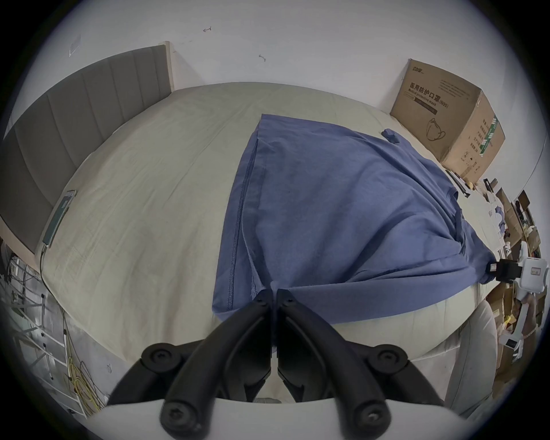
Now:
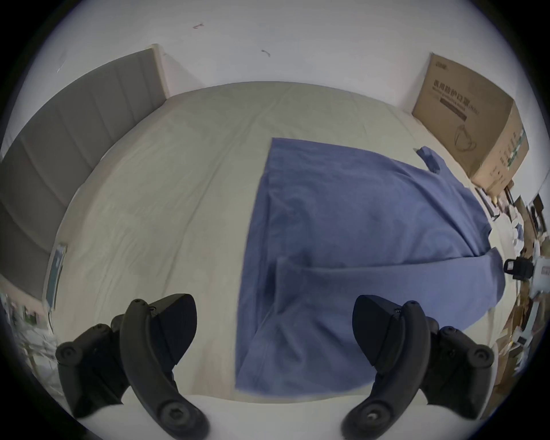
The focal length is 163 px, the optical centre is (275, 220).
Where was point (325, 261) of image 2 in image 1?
[294, 170]
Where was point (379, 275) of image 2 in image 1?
[336, 182]
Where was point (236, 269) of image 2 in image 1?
[233, 173]
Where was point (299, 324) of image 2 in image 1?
[275, 200]
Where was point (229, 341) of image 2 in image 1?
[222, 212]
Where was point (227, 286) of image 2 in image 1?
[225, 181]
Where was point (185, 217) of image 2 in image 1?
[198, 151]
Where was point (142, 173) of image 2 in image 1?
[160, 133]
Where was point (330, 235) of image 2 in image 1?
[298, 159]
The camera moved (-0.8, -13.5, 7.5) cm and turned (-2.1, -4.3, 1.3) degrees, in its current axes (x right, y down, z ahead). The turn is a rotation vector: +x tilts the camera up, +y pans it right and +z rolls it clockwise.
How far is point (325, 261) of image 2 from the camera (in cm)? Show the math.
Same point in image 1: (294, 170)
Lens distortion: small
Corrected for the turn = (294, 170) rotated by (2.1, 4.3, -1.3) degrees = (306, 162)
Shift in y = 162 - 261 = -99 px
Pixels from centre = 162 - 220 = -58 px
Depth = (focal length · move down - pixels from centre · move ahead) / shift = (163 · (-13.5) - (-58) · 7.5) / (-99) = (-2200.5 - (-435)) / (-99) = -1765.5 / (-99) = 17.8 cm
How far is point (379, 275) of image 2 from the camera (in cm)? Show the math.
Same point in image 1: (336, 182)
Lens distortion: too large to triangulate
Estimated depth ≈ 15.6 cm
